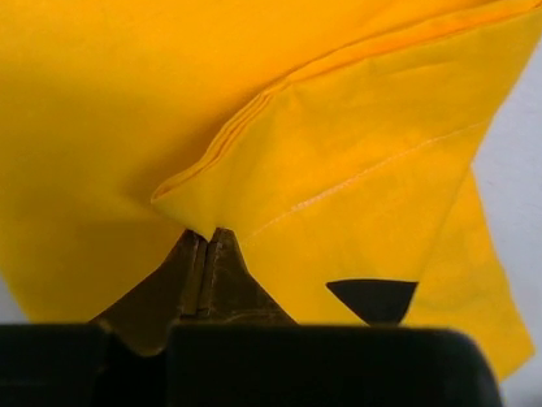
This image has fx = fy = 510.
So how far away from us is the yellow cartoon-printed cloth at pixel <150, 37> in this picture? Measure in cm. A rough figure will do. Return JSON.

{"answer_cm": 16}

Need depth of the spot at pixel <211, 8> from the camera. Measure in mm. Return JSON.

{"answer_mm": 165}

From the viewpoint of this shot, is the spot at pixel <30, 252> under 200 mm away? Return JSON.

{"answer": true}

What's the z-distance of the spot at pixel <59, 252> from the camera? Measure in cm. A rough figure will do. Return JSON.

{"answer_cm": 17}

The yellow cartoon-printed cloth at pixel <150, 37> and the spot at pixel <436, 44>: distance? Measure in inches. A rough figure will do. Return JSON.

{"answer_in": 4}

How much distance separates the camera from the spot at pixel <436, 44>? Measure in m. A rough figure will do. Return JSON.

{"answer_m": 0.18}

